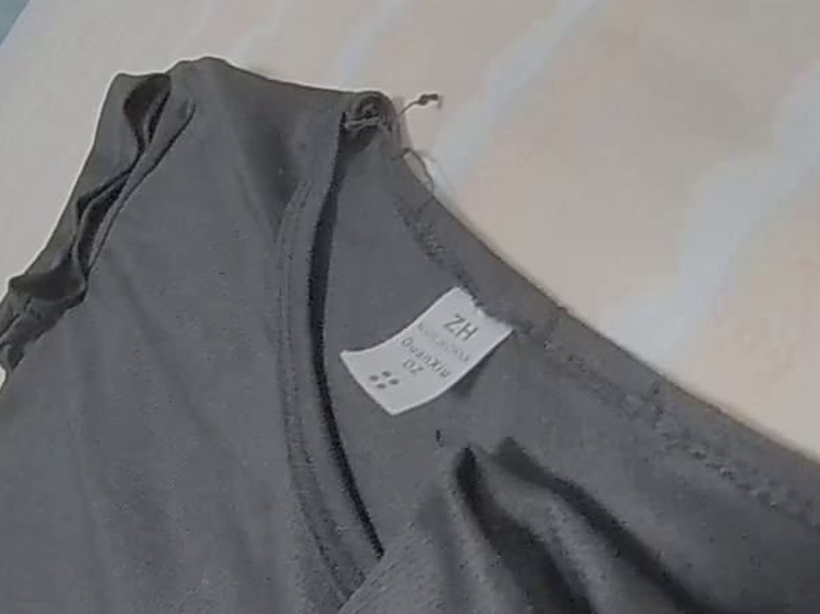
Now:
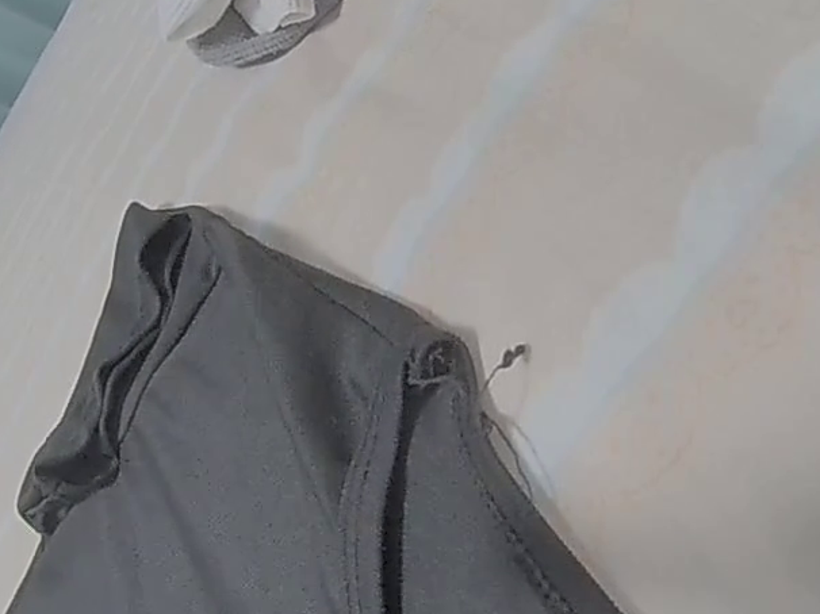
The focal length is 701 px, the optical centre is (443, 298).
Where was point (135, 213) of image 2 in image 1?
[122, 80]
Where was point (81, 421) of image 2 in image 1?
[56, 250]
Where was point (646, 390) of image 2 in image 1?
[525, 102]
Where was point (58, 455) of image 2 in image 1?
[33, 274]
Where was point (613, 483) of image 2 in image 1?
[497, 170]
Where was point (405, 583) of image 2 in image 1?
[328, 288]
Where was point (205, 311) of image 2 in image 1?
[178, 142]
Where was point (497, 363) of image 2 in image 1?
[414, 103]
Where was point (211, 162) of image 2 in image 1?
[194, 35]
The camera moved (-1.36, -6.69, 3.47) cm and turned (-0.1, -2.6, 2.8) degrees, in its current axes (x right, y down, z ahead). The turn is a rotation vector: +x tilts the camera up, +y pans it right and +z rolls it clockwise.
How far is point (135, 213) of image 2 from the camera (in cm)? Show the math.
In image 1: (122, 80)
Lens distortion: too large to triangulate
Depth by eye ≈ 31.3 cm
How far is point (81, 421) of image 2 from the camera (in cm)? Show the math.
In image 1: (56, 250)
Lens distortion: too large to triangulate
Depth by eye ≈ 27.7 cm
